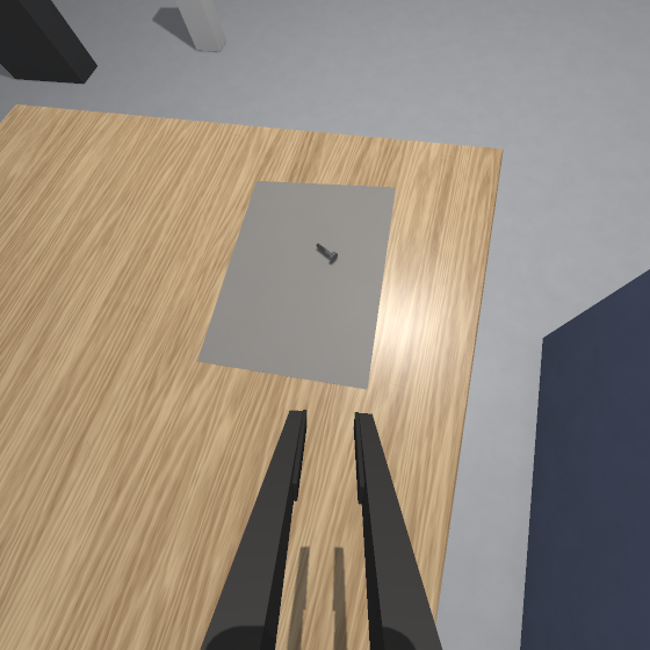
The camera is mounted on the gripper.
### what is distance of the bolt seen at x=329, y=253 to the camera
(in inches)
Depth: 15.7 in.

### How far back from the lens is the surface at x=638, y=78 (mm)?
Looks like 1222 mm.

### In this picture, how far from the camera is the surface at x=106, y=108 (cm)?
Somewhere near 159.1 cm.

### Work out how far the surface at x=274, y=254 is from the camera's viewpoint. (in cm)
It's about 41.9 cm away.

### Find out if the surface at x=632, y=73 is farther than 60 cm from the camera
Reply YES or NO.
YES

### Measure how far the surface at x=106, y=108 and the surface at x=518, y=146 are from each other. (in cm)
It's about 188.2 cm.

